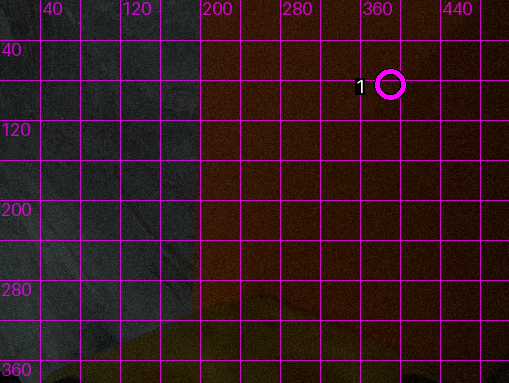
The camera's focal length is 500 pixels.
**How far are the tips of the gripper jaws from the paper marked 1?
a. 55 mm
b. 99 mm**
a.

